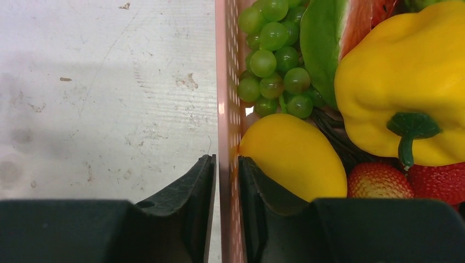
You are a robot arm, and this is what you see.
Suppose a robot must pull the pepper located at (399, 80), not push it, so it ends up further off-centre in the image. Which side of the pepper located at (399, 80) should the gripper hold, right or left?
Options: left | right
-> right
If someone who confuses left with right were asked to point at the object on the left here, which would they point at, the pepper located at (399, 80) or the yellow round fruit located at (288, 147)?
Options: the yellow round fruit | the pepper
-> the pepper
